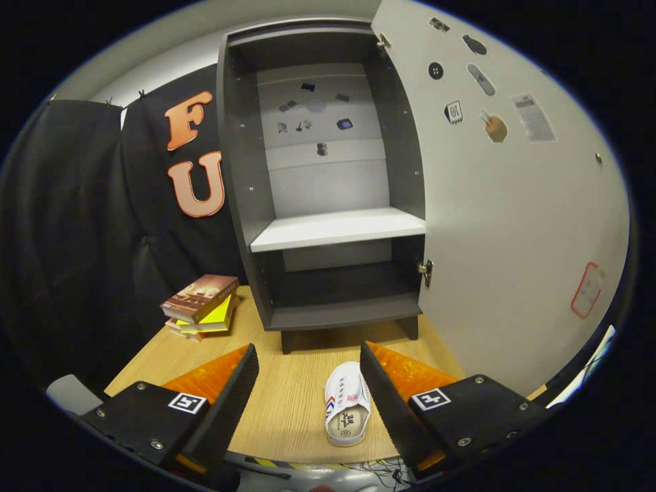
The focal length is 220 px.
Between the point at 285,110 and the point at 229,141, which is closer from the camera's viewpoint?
the point at 229,141

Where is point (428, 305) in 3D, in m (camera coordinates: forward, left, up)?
(0.394, -0.198, -0.131)

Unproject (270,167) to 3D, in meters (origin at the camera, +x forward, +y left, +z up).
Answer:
(0.590, 0.158, 0.258)

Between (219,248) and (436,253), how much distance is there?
0.822 metres

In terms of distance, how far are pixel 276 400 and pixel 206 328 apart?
0.307 metres

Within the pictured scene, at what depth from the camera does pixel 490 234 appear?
0.211 meters

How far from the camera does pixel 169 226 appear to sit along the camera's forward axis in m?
0.835

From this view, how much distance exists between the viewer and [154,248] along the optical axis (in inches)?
32.12

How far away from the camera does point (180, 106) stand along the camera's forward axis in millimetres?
636

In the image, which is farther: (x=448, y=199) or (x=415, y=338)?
(x=415, y=338)

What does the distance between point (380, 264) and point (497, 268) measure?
451mm

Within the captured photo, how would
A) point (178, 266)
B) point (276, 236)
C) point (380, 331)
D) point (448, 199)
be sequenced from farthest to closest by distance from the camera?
1. point (178, 266)
2. point (380, 331)
3. point (276, 236)
4. point (448, 199)

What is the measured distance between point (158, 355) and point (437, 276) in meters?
0.723

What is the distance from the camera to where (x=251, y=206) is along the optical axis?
421 mm

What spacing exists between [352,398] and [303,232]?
0.352 metres

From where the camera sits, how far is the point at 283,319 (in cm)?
42.7

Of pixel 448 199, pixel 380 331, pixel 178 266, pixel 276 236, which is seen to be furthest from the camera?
pixel 178 266

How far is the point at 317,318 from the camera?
1.405ft

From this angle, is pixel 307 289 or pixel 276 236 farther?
pixel 307 289

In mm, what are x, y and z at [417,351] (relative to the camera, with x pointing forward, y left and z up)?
(432, -211, -273)

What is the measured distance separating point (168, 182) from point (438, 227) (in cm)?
101.5

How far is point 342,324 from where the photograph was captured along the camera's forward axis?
40.9cm

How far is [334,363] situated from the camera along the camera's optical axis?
16.89 inches
